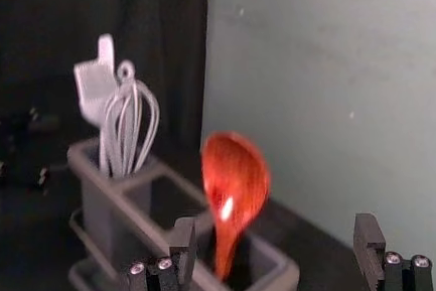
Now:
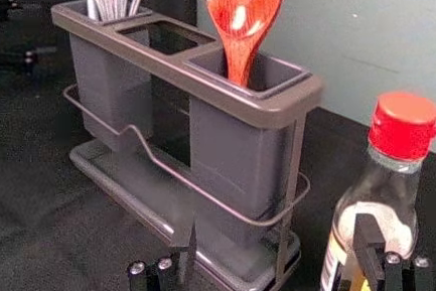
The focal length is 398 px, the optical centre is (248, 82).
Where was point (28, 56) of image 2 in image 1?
[42, 176]
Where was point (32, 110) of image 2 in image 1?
[39, 209]
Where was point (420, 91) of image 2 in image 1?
[410, 193]
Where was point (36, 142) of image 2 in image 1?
[40, 250]
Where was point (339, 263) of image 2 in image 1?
out of view
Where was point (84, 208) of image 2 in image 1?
out of view
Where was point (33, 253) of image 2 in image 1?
out of view
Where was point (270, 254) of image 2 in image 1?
out of view
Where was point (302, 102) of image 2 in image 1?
out of view
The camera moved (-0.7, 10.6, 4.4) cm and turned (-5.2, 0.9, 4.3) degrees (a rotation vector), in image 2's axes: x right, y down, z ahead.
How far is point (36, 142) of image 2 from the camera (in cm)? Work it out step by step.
Same point in image 1: (40, 250)
Lens distortion: small
Corrected for the turn = (40, 250) rotated by (5.2, -0.9, -4.3) degrees = (51, 225)
Disparity in y = 225 − 142 = 83 px
Pixels from centre = 225 − 82 = 143 px
Depth = (focal length × move down − pixels from centre × move ahead) ÷ disparity = (398 × 10.6 − 143 × 4.4) ÷ 83 = (4218.8 − 629.2) ÷ 83 = 3589.6 ÷ 83 = 43.2 cm
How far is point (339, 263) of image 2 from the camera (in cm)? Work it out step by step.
Same point in image 1: out of view, so can't triangulate
Estimated depth ≈ 22.8 cm
